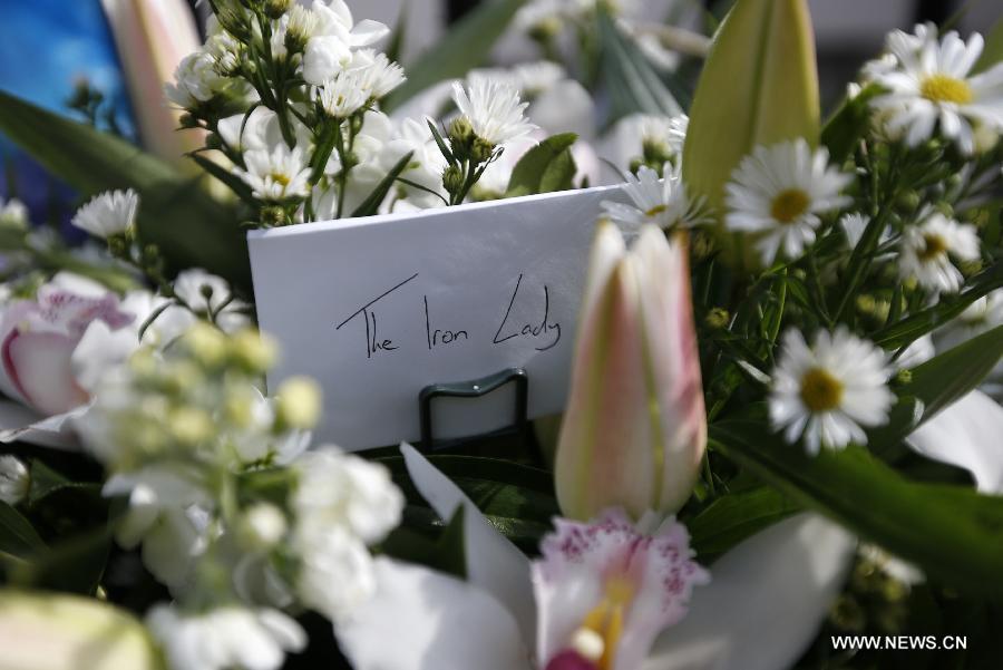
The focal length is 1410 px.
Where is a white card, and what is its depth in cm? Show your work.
Location: (428, 310)
Endpoints: (274, 337), (585, 273)
Size in the image = sqrt((585 - 274)^2 + (337 - 273)^2) = 318 px
Physical size ≈ 8.6 cm
Depth = focal length * physical size / size in the image = 1410 * 8.6 / 318 = 38.1 cm
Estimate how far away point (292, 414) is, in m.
0.296
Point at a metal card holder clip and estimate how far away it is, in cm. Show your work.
Location: (475, 392)
Endpoints: (419, 411), (528, 387)
Size in the image = sqrt((528 - 419)^2 + (411 - 387)^2) = 112 px
Physical size ≈ 3.1 cm
Depth = focal length * physical size / size in the image = 1410 * 3.1 / 112 = 39.0 cm
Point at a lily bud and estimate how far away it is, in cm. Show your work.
Location: (633, 384)
Endpoints: (624, 508), (644, 227)
Size in the image = sqrt((644 - 624)^2 + (508 - 227)^2) = 282 px
Physical size ≈ 6.5 cm
Depth = focal length * physical size / size in the image = 1410 * 6.5 / 282 = 32.5 cm
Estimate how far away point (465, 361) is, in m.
0.395
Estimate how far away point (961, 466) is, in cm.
38.5
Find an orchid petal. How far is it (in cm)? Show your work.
Location: (478, 542)
Endpoints: (405, 444), (534, 638)
Size in the image = sqrt((534 - 405)^2 + (638 - 444)^2) = 233 px
Physical size ≈ 5.8 cm
Depth = focal length * physical size / size in the image = 1410 * 5.8 / 233 = 35.1 cm
